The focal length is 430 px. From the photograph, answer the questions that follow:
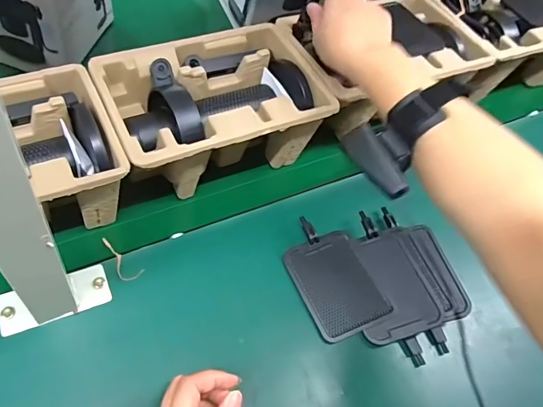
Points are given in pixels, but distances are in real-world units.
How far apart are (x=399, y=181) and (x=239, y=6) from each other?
39.0 cm

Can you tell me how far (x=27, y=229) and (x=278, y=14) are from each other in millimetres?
494

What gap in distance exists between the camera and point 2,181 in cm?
19.0

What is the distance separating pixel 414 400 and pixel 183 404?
23.3 centimetres

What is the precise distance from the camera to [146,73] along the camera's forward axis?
43.3cm

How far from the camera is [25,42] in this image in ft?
1.555

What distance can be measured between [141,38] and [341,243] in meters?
0.492

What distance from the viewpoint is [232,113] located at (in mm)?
416

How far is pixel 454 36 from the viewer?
0.572 meters

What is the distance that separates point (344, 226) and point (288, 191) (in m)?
0.080

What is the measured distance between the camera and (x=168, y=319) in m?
0.415

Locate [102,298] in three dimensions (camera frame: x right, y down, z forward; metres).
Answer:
(-0.160, 0.091, 0.387)

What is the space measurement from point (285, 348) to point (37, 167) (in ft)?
0.974

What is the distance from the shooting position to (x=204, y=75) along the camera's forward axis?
45.3 cm

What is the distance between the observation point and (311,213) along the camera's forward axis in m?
0.503

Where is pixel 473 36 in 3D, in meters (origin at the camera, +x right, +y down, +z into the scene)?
(0.242, -0.207, 0.577)

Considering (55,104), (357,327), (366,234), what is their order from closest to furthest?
(55,104) → (357,327) → (366,234)

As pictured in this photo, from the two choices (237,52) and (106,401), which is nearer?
(106,401)

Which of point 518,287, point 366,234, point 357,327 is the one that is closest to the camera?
point 518,287

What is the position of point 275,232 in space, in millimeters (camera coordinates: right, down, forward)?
(1, 32, 491)

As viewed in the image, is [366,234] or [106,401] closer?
[106,401]

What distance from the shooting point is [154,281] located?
420 mm

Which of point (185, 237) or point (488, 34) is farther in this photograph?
point (488, 34)
